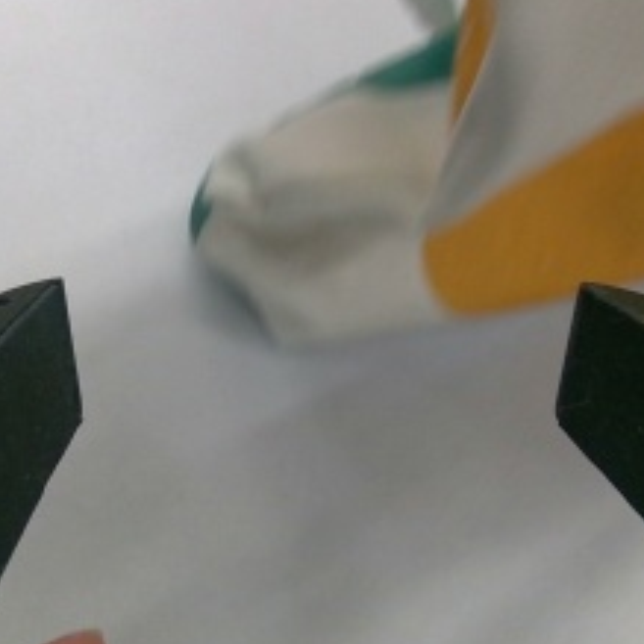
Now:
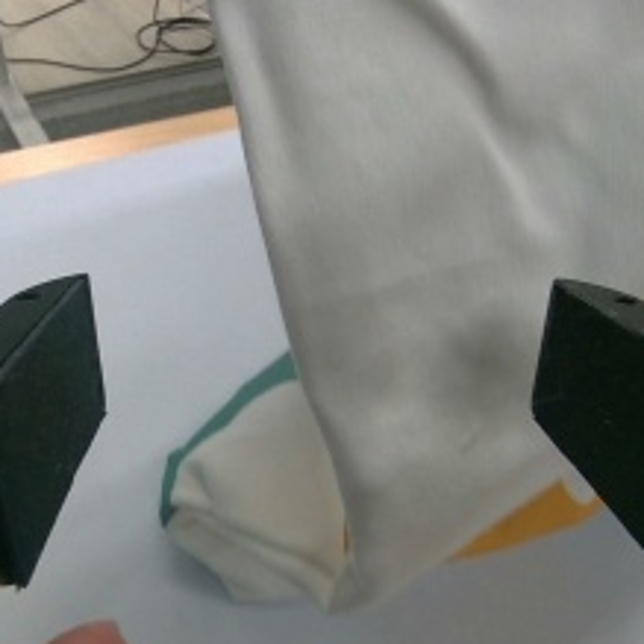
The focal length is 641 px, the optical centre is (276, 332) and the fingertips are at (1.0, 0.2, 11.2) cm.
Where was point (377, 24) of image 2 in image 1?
out of view
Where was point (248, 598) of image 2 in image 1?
[292, 336]
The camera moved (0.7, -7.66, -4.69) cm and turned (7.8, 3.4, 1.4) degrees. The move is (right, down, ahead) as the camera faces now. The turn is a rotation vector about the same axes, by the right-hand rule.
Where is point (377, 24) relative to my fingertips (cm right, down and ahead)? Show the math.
In image 1: out of view, so can't triangulate
Depth by eye ≈ 13.4 cm
Right of the camera = (x - centre x) * depth / focal length = (377 - 276) * 13.4 / 641 = 2.1 cm
Down from the camera = (y - centre y) * depth / focal length = (24 - 332) * 13.4 / 641 = -6.4 cm
From the fingertips = (right, down, depth) - fingertips = (2.1, -6.4, 13.4) - (1.0, 0.2, 11.2) = (1.1, -6.6, 2.2) cm
Would the fingertips close on that exact spot? no
